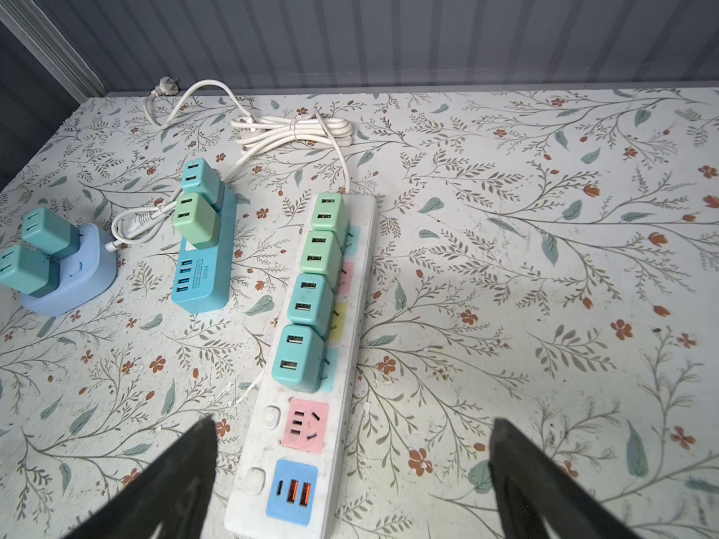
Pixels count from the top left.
**Question:** how far is the blue power strip at (203, 272) off the gripper centerline, left or right (millimetres)?
**Answer:** The side offset from the fingertips to the blue power strip at (203, 272) works out to 161mm left.

**Question:** The teal plug at (50, 232) — how far ahead of the fingertips along the approach axis (millimetres)?
**Answer:** In the pointing direction, the distance still to close between the jaws and the teal plug at (50, 232) is 269mm.

**Question:** Is the white power strip at (248, 521) higher or lower than the gripper's aim point in the wrist camera, and by what distance (millimetres)?
**Answer:** In the gripper frame, the vertical correction needed to align with the white power strip at (248, 521) is 170mm down.

**Question:** Tell me the sideways offset of the teal plug at (50, 232) relative to the end effector. I need it in millimetres.
**Answer:** The TCP must translate sideways to align with the teal plug at (50, 232), by 348mm left.

**Question:** The white power strip at (248, 521): left or right of the hand?
**Answer:** For alignment with the white power strip at (248, 521), the direction of travel is left.

**Question:** How far forward is the blue power strip at (203, 272), measured from the fingertips along where the gripper points (millimetres)?
**Answer:** The along-axis distance from the fingertips to the blue power strip at (203, 272) works out to 232mm.

